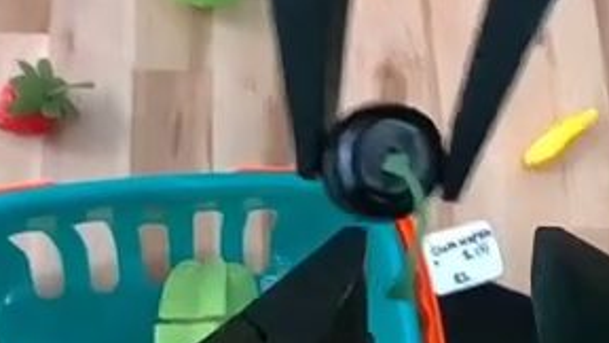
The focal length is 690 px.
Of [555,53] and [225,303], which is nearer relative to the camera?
[225,303]

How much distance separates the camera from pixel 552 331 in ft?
0.302

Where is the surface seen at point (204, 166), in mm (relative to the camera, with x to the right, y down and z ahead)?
(-55, -3, 399)

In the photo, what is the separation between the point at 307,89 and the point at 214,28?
293 mm

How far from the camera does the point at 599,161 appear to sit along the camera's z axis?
17.33 inches

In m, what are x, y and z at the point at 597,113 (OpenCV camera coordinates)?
(0.200, -0.040, 0.446)

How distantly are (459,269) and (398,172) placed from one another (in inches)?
11.35

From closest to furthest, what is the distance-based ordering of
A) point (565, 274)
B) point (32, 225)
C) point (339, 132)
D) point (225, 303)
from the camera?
point (565, 274) → point (339, 132) → point (32, 225) → point (225, 303)

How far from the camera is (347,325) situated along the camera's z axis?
0.081 m

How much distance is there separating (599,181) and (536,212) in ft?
0.177

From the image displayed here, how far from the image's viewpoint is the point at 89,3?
409 millimetres

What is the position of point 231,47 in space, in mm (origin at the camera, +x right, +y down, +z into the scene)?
(-42, -74, 417)

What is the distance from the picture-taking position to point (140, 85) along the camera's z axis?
0.403 meters

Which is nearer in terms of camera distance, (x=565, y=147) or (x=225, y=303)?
(x=225, y=303)

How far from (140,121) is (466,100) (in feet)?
0.969

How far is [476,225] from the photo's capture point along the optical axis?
414mm

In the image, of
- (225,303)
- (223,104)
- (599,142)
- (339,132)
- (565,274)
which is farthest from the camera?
(599,142)

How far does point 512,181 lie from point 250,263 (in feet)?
0.565

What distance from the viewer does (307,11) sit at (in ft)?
0.442

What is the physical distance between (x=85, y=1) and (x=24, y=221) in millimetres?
160

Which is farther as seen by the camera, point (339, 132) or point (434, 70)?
point (434, 70)

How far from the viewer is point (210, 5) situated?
15.99 inches

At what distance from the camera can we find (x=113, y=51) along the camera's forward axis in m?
0.405
